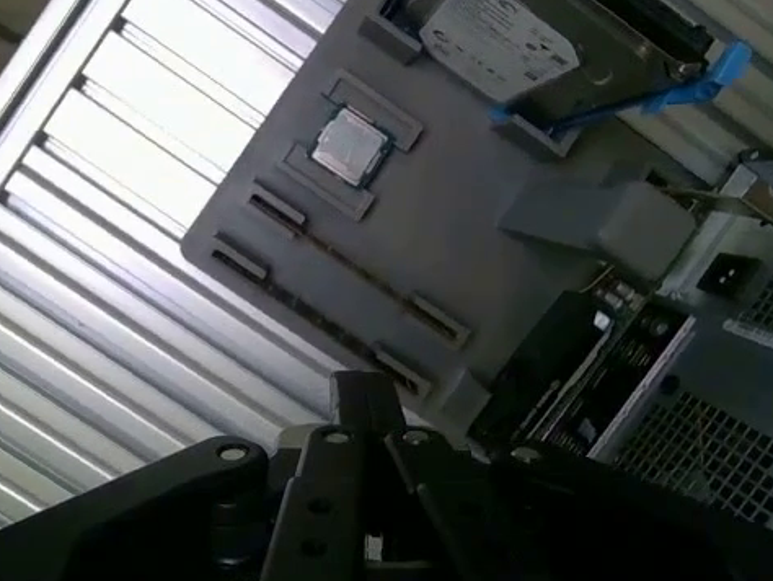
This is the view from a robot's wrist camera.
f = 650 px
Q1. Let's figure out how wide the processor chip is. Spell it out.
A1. thirty-five millimetres

